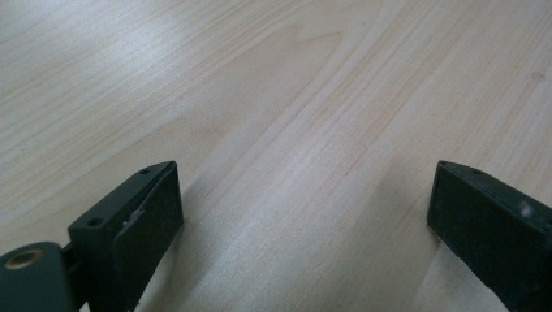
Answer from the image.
Q1. For this image, determine the depth of the point at (x=417, y=278). [mm]
A1. 95

Q2. Estimate the true distance between the point at (x=402, y=117) and the point at (x=339, y=269). [mm]
A2. 72

Q3. camera to the point at (x=339, y=269) longer than camera to the point at (x=370, y=142)?
A3. No.

Q4. I want to know how far the point at (x=275, y=203) is from the point at (x=370, y=142). [mm]
A4. 48

Q5. closest to cam between the point at (x=461, y=186) and the point at (x=275, y=203)?
A5. point at (x=461, y=186)

Q6. closer one? the point at (x=293, y=248) / the point at (x=402, y=117)
A6. point at (x=293, y=248)

